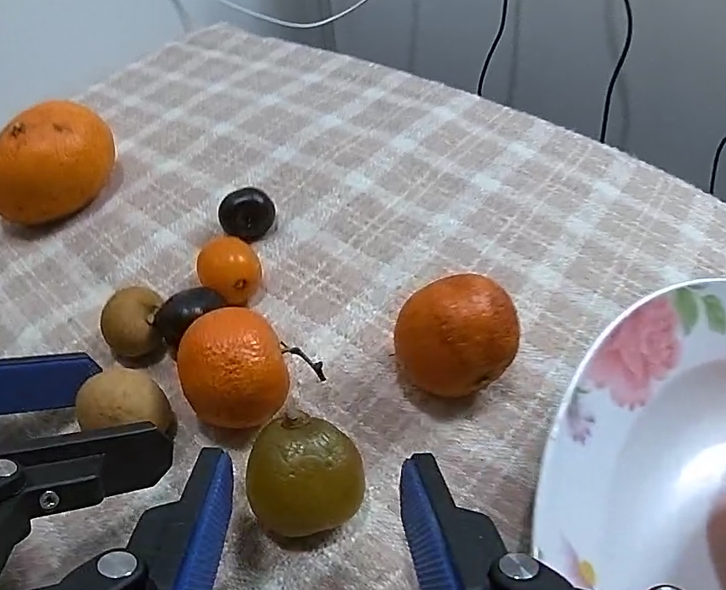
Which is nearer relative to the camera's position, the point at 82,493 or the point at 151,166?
the point at 82,493

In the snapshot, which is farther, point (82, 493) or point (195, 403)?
point (195, 403)

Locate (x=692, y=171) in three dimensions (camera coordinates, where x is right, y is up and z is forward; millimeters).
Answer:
(295, 114, 394)

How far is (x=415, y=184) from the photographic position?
243 millimetres

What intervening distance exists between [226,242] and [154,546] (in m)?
0.135

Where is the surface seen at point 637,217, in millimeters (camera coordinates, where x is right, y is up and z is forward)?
(132, 39, 227)

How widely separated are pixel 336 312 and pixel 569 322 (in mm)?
88

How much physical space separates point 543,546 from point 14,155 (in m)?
0.264

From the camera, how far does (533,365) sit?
176mm

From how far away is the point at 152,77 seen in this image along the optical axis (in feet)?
1.134

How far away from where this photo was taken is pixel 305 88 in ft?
1.022

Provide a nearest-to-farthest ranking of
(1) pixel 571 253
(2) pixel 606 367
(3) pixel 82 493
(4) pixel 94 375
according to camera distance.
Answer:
(3) pixel 82 493, (2) pixel 606 367, (4) pixel 94 375, (1) pixel 571 253

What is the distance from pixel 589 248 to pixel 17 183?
0.870 feet

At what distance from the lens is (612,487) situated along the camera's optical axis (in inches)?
5.02

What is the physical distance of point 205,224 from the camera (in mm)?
231

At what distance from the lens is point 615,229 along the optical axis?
221 mm

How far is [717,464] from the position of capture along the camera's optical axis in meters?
0.140

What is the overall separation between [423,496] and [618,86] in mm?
430

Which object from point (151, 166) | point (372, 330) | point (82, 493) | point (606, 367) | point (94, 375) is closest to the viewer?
point (82, 493)

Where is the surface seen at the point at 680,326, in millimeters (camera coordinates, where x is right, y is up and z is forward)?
(105, -8, 150)

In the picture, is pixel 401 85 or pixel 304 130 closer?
pixel 304 130

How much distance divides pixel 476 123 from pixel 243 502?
22.6 centimetres

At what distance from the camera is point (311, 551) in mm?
135
